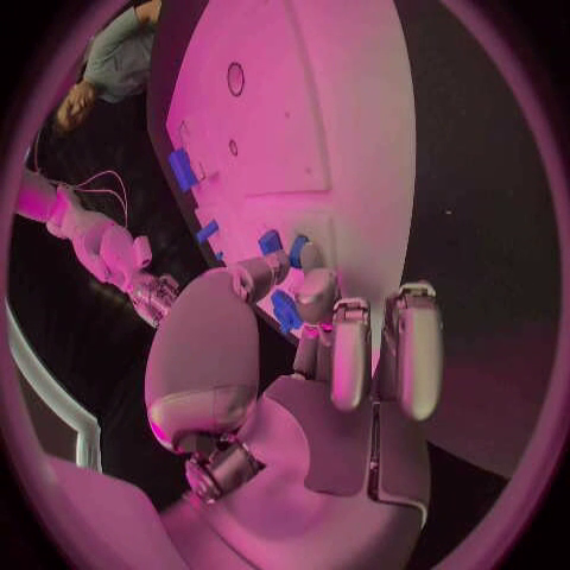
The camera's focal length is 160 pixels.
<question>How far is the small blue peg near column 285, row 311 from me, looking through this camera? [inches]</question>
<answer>Maybe 8.7 in.</answer>
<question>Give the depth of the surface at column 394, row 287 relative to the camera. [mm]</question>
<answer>It's roughly 99 mm from the lens.</answer>
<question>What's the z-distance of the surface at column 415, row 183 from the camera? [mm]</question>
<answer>Close to 61 mm.</answer>
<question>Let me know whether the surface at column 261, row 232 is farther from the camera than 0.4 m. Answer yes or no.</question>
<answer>No</answer>
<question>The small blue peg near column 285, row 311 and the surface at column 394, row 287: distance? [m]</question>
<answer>About 0.148 m apart.</answer>
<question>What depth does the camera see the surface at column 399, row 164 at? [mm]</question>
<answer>Somewhere near 61 mm.</answer>
